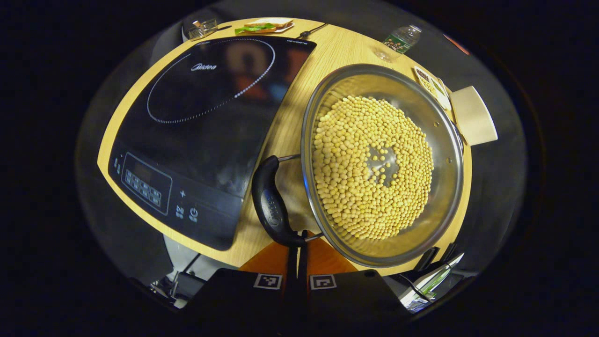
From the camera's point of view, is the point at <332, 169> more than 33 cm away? no
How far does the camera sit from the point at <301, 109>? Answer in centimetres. approximately 17.8 cm
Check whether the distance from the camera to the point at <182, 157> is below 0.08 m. no
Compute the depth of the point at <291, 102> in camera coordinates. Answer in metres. approximately 0.175 m
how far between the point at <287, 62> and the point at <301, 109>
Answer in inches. approximately 3.1 in
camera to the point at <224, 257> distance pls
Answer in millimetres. approximately 147 mm
